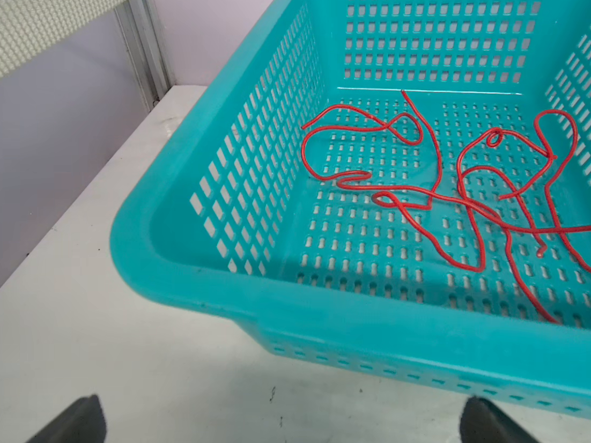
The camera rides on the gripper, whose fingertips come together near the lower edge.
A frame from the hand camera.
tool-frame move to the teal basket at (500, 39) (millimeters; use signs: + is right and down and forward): 200, -73, 297
